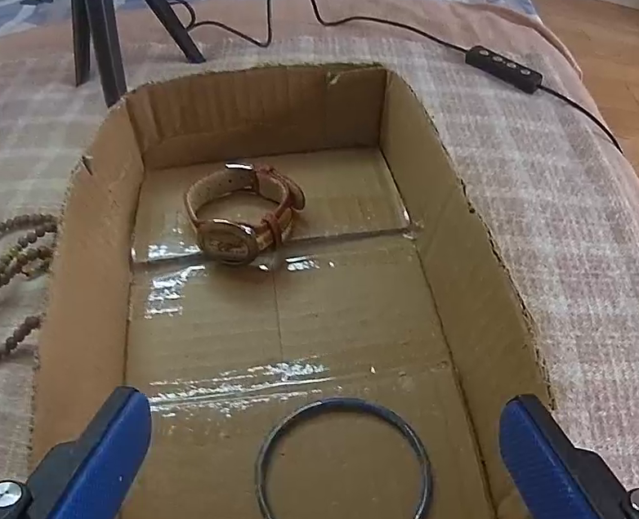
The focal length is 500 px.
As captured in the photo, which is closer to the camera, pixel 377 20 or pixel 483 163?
pixel 483 163

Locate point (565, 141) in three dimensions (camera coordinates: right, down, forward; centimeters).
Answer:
(18.2, -8.7, 33.5)

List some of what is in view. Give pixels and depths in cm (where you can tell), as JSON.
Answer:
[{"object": "watch", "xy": [245, 214]}, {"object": "blue bangle", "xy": [342, 482]}, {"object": "cardboard box", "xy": [455, 259], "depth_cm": 22.4}]

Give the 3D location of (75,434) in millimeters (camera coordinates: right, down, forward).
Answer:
(-92, 66, 167)

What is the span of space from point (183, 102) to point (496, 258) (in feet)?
0.659

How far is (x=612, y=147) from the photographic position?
0.348 m

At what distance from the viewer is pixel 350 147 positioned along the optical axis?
318 mm

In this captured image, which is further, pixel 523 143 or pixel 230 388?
pixel 523 143

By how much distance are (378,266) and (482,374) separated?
0.282ft

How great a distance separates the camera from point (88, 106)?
375 millimetres

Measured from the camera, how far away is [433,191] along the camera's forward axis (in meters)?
0.244

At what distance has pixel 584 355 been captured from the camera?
22.7 centimetres

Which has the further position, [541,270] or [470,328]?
[541,270]

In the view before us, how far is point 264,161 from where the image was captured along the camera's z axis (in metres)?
0.313

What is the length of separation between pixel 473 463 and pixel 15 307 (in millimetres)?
252

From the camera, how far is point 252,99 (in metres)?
0.289

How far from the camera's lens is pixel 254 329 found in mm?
237

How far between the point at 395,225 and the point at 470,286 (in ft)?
0.248
